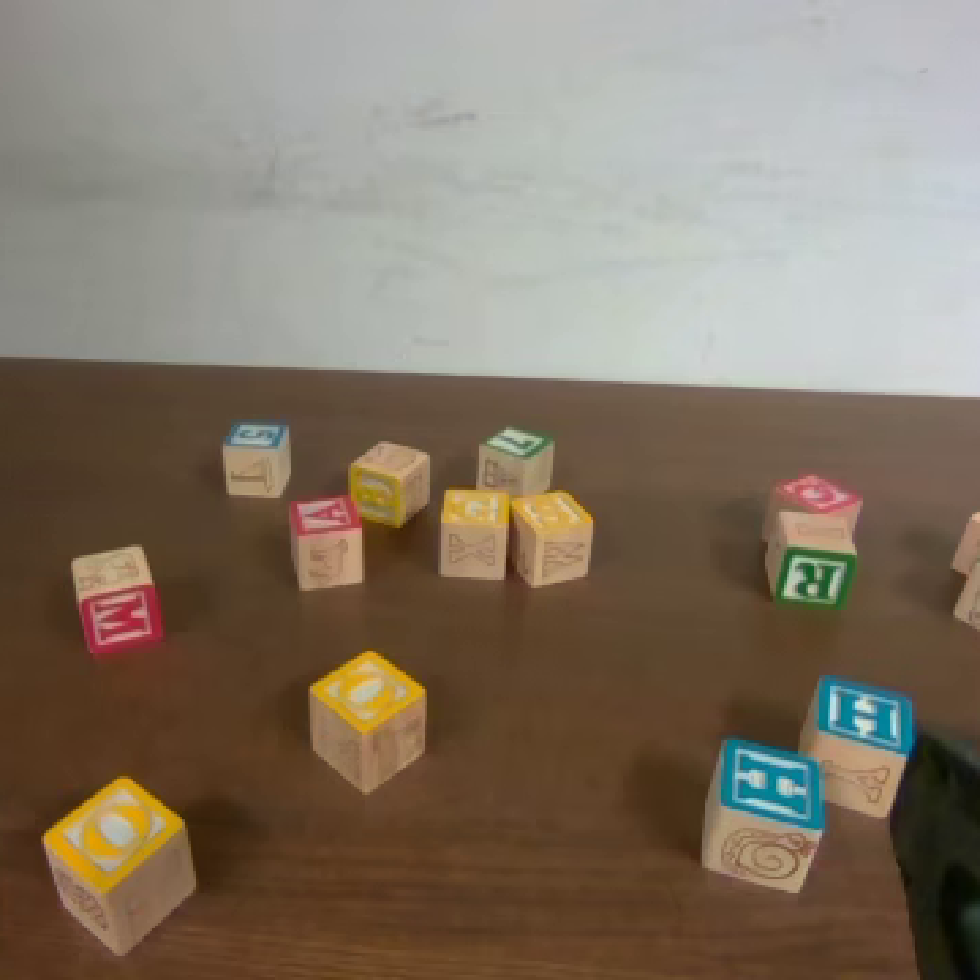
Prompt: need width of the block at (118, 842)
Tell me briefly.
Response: The true width of the block at (118, 842) is 0.041 metres.

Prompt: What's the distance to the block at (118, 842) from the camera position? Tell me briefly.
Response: In camera coordinates, the block at (118, 842) has a depth of 0.254 metres.

